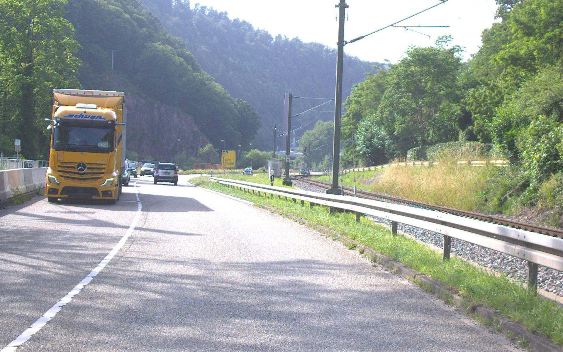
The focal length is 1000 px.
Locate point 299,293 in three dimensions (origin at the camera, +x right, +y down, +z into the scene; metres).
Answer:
(0.23, 1.44, 12.02)

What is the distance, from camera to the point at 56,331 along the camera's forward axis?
30.3 ft

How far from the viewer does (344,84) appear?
1372 inches

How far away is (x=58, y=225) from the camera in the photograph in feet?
76.2

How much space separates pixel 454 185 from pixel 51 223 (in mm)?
22435

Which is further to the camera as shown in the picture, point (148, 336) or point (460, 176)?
point (460, 176)

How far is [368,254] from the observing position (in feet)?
57.0

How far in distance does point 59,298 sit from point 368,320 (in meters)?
3.57

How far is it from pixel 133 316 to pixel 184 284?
2.65 m

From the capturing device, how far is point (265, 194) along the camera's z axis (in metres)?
42.4

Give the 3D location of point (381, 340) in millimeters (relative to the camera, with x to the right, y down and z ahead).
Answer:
(896, 1475, 8864)

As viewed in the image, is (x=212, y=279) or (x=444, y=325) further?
(x=212, y=279)

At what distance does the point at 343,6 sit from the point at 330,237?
15.4 m

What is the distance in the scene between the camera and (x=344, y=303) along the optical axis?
36.8 feet

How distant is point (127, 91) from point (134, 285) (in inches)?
1032

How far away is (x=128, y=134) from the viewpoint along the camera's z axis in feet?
124

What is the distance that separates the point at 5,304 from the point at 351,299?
382 cm

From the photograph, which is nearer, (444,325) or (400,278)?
(444,325)

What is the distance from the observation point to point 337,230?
866 inches

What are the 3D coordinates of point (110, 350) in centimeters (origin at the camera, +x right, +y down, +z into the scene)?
(-137, 144, 815)

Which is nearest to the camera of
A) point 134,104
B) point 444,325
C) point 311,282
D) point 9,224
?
point 444,325

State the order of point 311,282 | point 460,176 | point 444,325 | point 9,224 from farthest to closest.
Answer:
1. point 460,176
2. point 9,224
3. point 311,282
4. point 444,325

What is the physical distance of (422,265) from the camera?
13.9 meters
